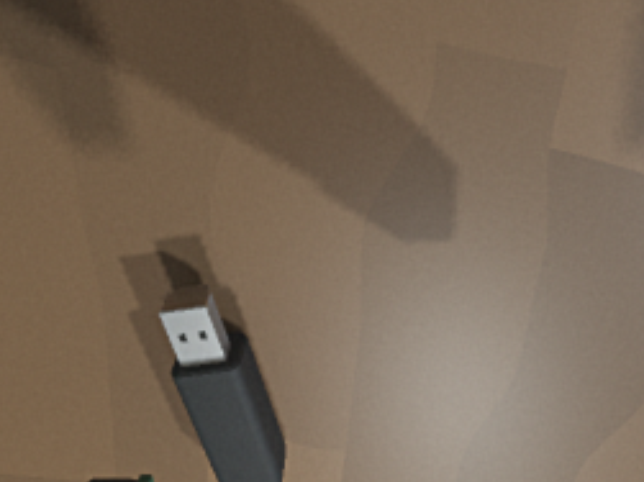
Straight-line distance, the plug at (224,396) to the point at (309,306): 2.2 cm.
When the plug at (224,396) and the point at (178,452) are compared by distance to the camera, the closer is the plug at (224,396).
The distance between the camera and the point at (91,42) comes out to 12.4 cm.
The 3D distance between the point at (445,232) and the point at (24,314) comes to 7.7 cm.
In the comparison between the point at (55,434) and the point at (34,219), the closer to the camera is the point at (34,219).
Straight-line distance, the point at (91,42) to the point at (34,219): 3.3 cm.
The actual distance between the point at (178,452) and the point at (55,434) is close to 2.5 cm.
